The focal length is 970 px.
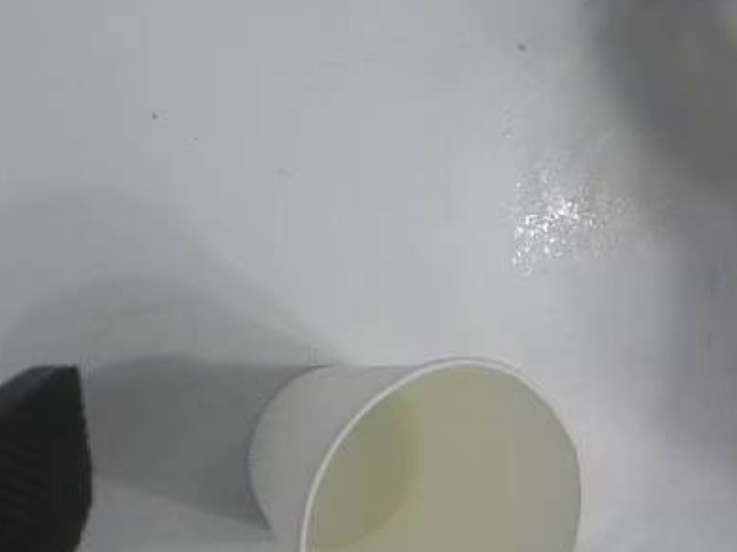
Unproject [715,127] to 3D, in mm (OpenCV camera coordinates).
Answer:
(123, -53, 337)

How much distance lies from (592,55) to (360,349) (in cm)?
12.6

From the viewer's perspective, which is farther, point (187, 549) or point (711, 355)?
point (711, 355)

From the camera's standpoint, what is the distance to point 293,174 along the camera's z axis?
0.920 ft

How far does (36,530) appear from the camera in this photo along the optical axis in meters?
0.11

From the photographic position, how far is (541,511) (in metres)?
0.24

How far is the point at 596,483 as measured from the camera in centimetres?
32.0

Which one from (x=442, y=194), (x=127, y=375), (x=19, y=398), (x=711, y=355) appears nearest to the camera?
(x=19, y=398)

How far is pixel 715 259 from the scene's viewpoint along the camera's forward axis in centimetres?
33.7

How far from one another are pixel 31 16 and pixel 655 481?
0.788ft

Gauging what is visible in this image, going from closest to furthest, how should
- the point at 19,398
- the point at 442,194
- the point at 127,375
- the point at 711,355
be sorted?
1. the point at 19,398
2. the point at 127,375
3. the point at 442,194
4. the point at 711,355

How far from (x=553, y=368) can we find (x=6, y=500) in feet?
0.75

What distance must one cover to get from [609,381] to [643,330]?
0.85 inches

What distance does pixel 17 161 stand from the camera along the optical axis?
0.25m

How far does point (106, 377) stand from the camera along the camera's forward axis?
26.2 cm

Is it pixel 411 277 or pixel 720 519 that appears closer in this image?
pixel 411 277

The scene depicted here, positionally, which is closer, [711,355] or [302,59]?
[302,59]

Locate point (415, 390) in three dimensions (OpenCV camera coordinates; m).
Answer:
(0.014, 0.033, 0.282)

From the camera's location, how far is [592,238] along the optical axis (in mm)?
319

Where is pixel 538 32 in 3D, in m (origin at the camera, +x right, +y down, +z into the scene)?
(0.055, -0.079, 0.310)

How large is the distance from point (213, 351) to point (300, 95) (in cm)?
7.7

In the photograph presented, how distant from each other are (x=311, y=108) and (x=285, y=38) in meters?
0.02

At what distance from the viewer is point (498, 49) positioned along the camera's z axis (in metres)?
0.30
